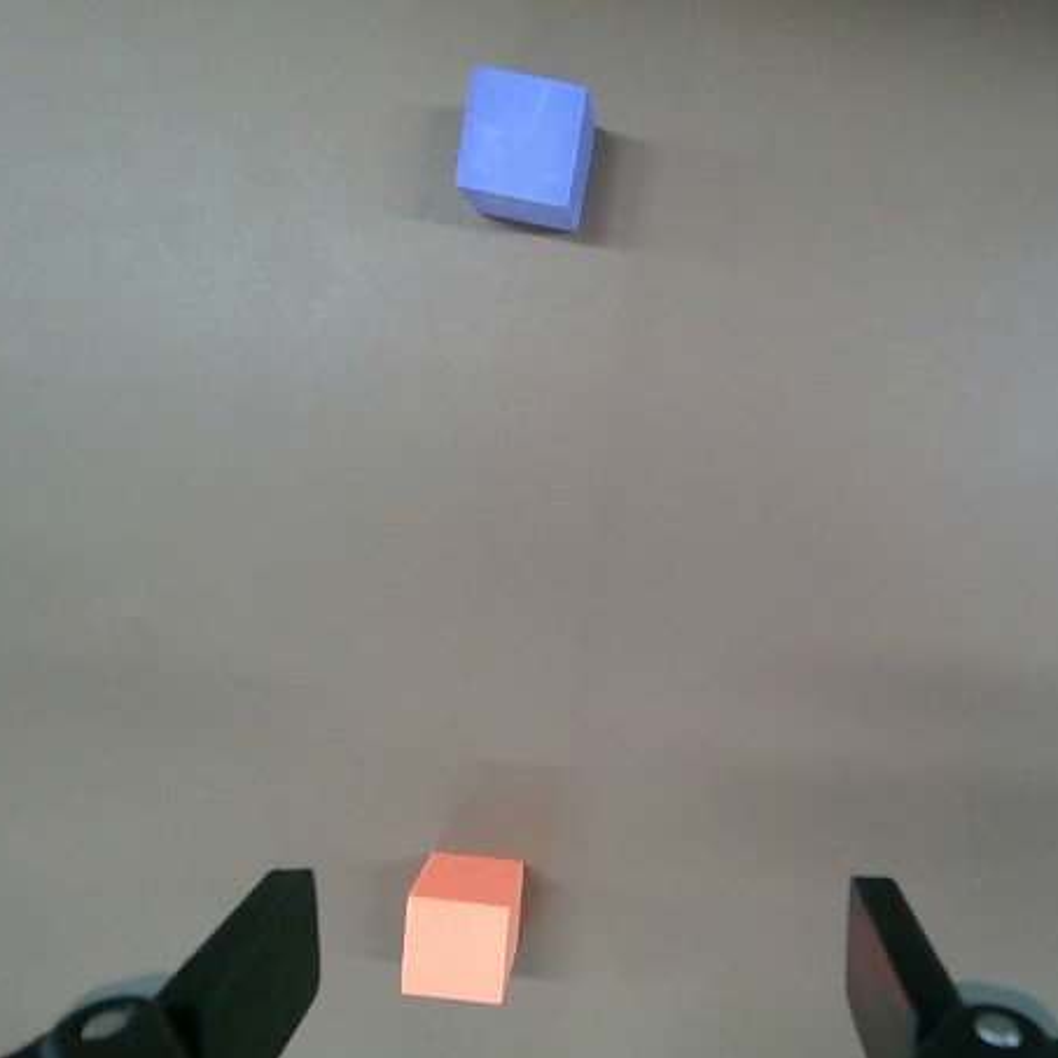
Q: I'm curious how wide the orange block at column 463, row 928 is. In cm, please. Return JSON.
A: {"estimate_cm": 6.7}
Q: In three-dimensional space, how far apart are the orange block at column 463, row 928 and the purple block at column 524, row 148 in cm? Return JSON.
A: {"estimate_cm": 43.3}
